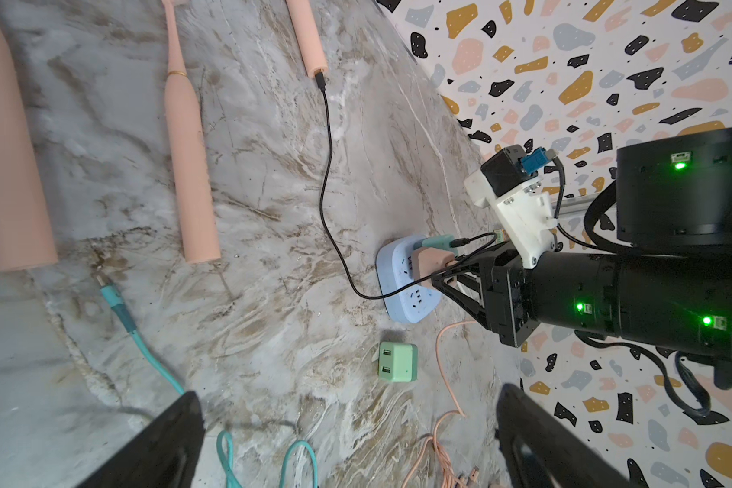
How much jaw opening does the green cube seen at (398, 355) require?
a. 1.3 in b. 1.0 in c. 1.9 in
c

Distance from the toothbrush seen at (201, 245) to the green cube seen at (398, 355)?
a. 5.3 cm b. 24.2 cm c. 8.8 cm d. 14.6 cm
b

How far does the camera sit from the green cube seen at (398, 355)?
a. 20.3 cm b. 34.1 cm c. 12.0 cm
b

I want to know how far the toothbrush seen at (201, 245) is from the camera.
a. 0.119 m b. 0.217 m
b

